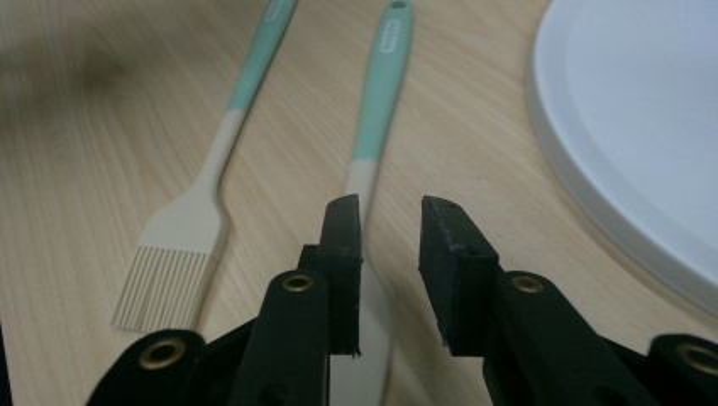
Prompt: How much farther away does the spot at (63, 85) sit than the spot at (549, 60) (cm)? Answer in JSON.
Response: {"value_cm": 4.6}

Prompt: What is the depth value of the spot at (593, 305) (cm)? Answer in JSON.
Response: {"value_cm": 11.5}

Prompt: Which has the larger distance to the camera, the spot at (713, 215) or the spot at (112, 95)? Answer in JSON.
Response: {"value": "spot at (112, 95)"}

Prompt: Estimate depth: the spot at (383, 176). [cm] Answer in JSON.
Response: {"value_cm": 14.7}

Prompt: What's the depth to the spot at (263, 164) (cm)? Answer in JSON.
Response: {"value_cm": 15.6}

